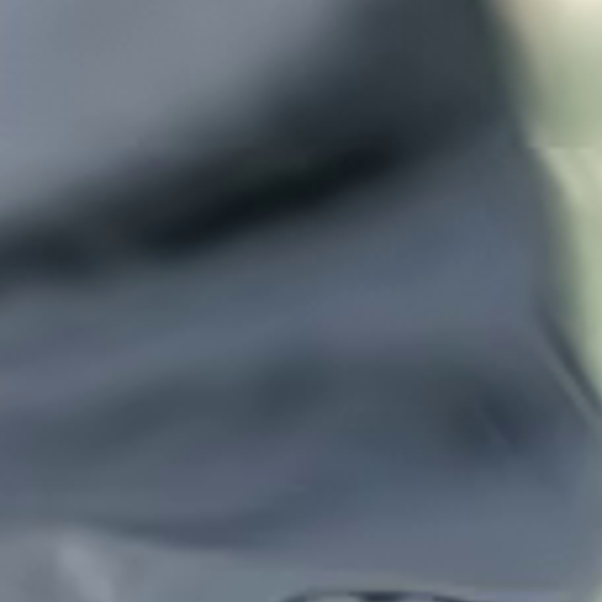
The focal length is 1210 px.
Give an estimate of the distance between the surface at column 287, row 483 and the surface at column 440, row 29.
About 9.6 cm
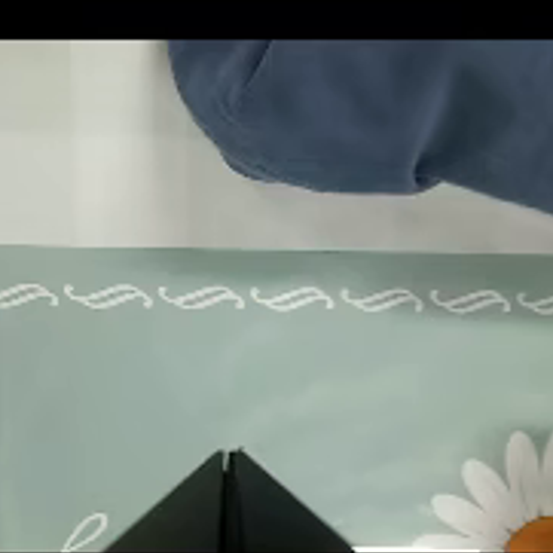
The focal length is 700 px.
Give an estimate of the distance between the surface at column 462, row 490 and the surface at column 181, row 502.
About 19.7 cm
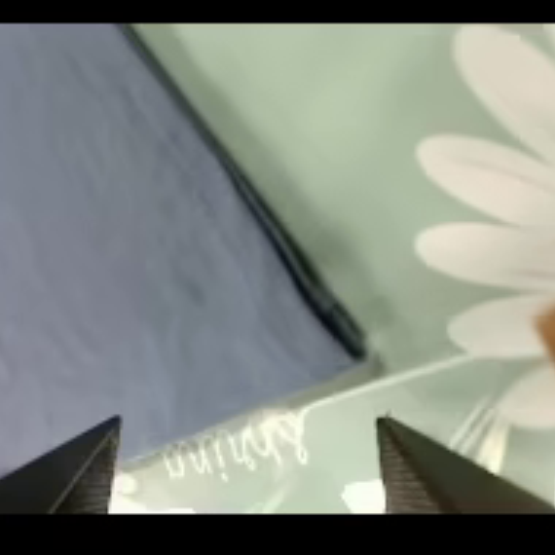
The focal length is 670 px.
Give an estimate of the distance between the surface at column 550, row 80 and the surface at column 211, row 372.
About 14.8 cm
